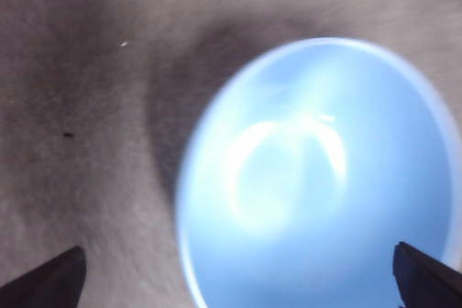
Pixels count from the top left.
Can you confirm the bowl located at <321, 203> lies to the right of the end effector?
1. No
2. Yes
2. Yes

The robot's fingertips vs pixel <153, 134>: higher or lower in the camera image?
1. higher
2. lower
2. lower

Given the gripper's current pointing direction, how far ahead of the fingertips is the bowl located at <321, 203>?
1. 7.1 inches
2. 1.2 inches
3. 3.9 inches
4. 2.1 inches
3. 3.9 inches

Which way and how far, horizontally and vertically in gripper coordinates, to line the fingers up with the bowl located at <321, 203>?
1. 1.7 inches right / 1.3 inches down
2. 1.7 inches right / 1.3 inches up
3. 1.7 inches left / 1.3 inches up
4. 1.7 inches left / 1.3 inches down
1. 1.7 inches right / 1.3 inches down

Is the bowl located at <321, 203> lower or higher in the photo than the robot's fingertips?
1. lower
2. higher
2. higher

